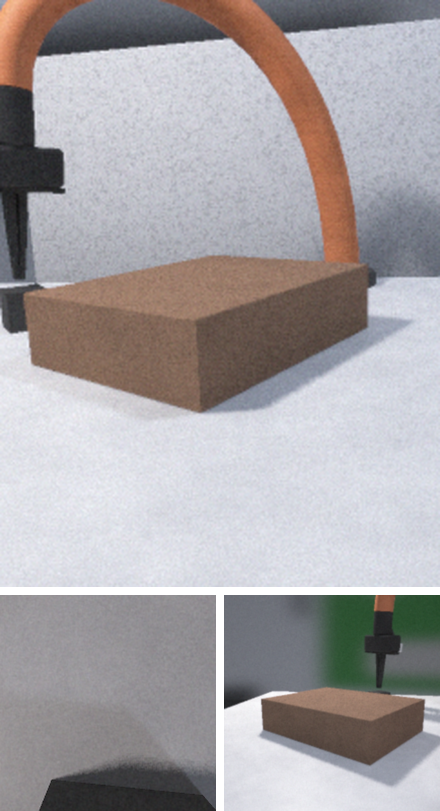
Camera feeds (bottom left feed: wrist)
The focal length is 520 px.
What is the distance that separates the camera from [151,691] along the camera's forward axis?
0.153 meters

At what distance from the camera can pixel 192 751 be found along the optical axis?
0.505 ft

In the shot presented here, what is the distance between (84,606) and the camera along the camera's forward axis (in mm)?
151

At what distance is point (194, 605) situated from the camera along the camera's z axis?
5.97 inches
